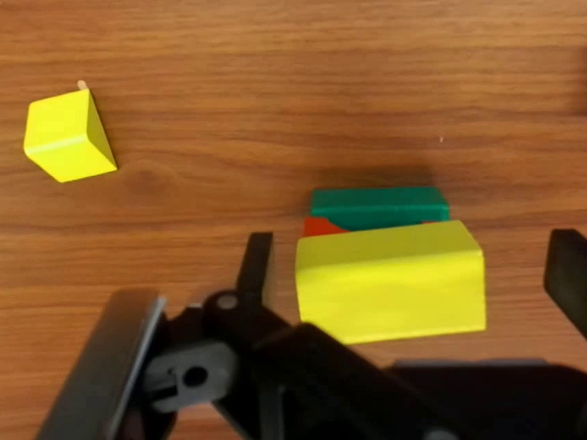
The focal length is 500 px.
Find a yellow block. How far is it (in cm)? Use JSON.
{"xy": [390, 280], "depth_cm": 17.1}
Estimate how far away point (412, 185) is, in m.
0.24
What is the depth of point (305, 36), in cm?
22.6
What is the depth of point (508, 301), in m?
0.26
